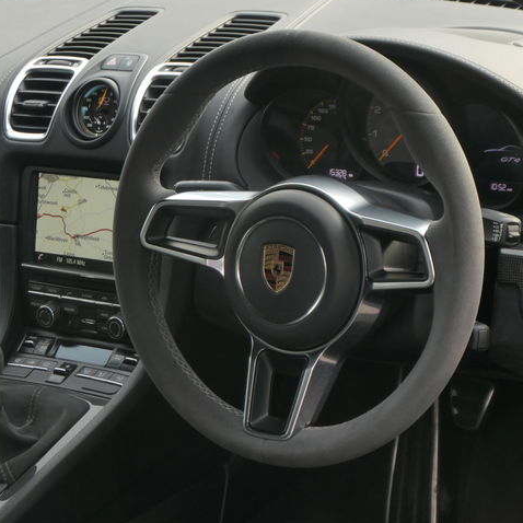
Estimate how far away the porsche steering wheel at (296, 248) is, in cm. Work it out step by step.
Opposite edges: (291, 29), (291, 466)
Actual span ≈ 36.4 cm
Apparent span = 466 - 29 = 437 px
Focal length ≈ 1700 px
Distance from the camera = focal length × actual span / apparent span = 1700 × 36.4 / 437 = 141.6 cm
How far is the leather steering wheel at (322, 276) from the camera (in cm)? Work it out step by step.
Opposite edges: (297, 31), (297, 466)
Actual span ≈ 36.3 cm
Apparent span = 466 - 31 = 435 px
Distance from the camera = focal length × actual span / apparent span = 1700 × 36.3 / 435 = 141.9 cm
